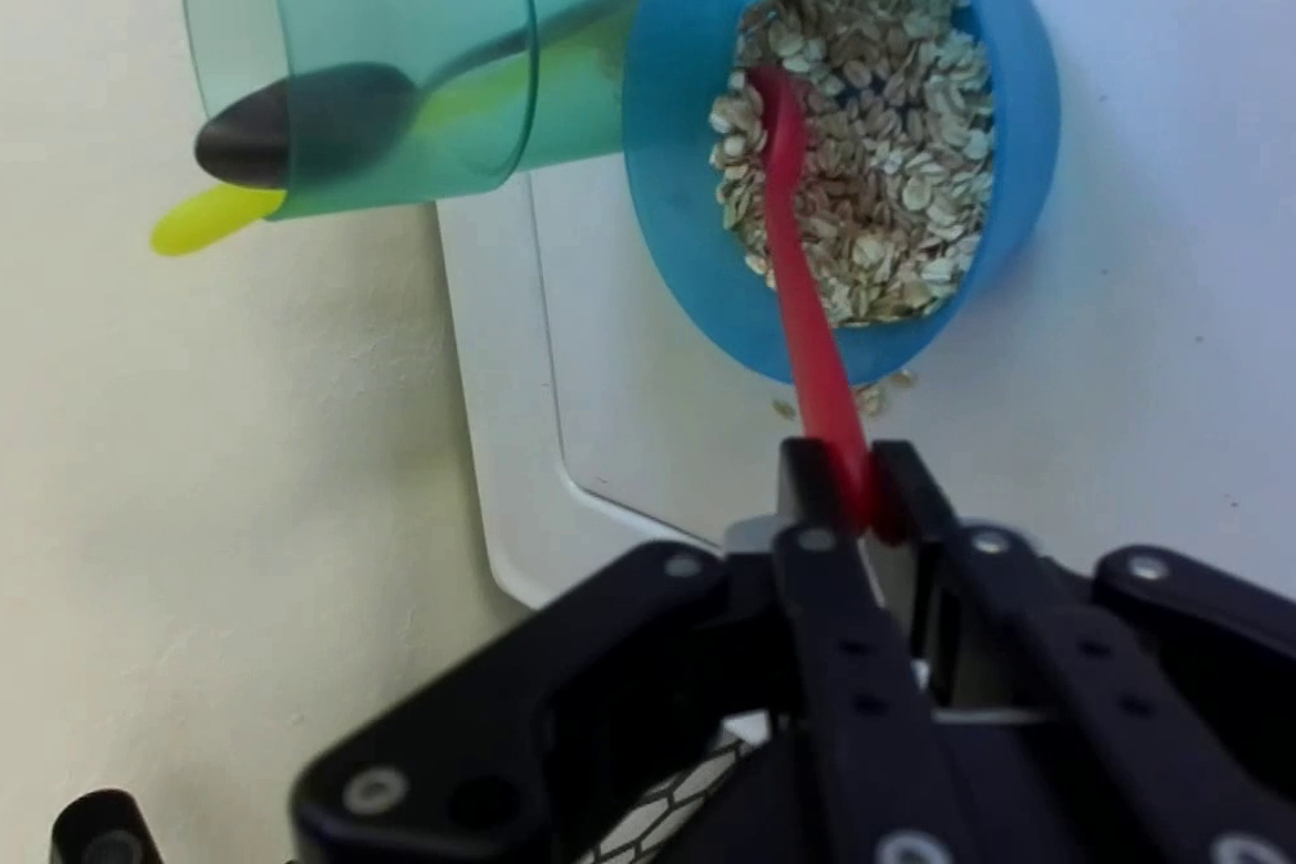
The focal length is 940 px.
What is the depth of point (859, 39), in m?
0.239
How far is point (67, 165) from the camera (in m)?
0.426
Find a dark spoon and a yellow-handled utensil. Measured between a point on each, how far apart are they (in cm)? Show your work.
Dark spoon: pixel (245, 135), depth ≈ 20.2 cm
Yellow-handled utensil: pixel (215, 220), depth ≈ 21.7 cm
Offset across the image ≈ 2.0 cm
Depth offset = 21.7 - 20.2 = 1.5 cm
Total distance = √(offset across the image² + depth offset²) = √(2.0² + 1.5²) = 2.5 cm
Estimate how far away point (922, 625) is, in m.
0.137
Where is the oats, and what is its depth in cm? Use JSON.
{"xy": [901, 182], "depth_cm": 23.7}
